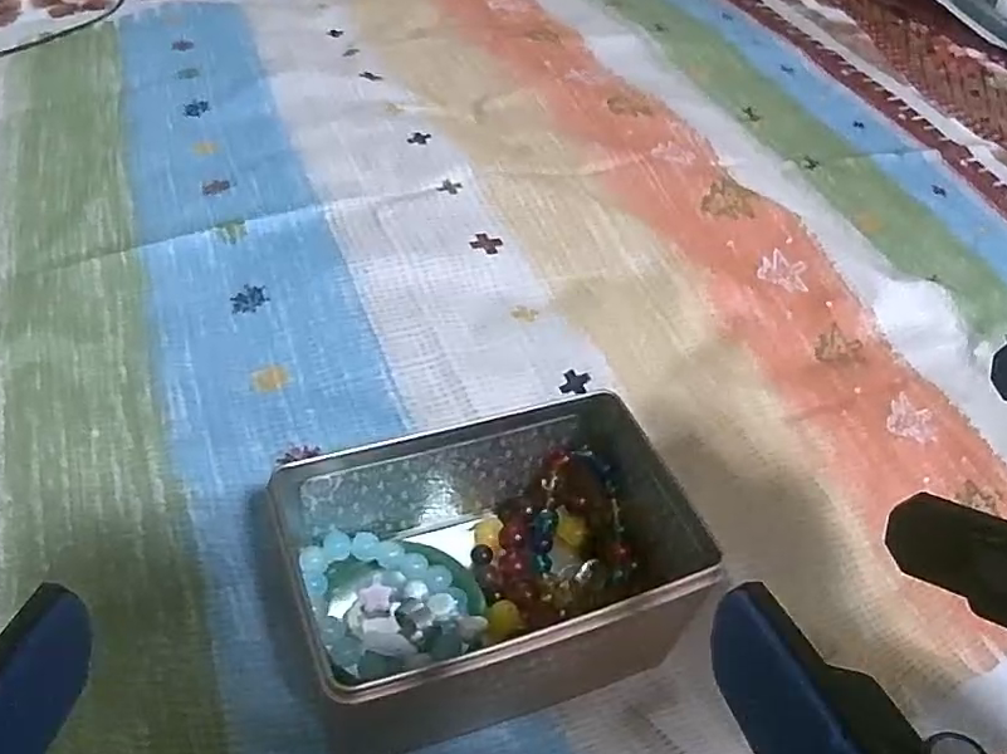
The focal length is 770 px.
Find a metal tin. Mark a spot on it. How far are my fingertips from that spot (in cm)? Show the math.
Where the fingertips would meet: pixel (398, 580), depth ≈ 13.1 cm
Metal tin: pixel (431, 483), depth ≈ 30.1 cm
Ahead = object depth − fingertip depth = 30.1 − 13.1 = 17.0 cm
Right of the fingertips ≈ 1.3 cm
Down from the fingertips ≈ 0.6 cm
Distance = √(ahead² + right² + down²) = √(17.0² + 1.3² + 0.6²) = 17.1 cm
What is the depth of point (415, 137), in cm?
52.5
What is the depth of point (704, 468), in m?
0.35
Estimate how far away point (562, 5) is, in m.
0.73
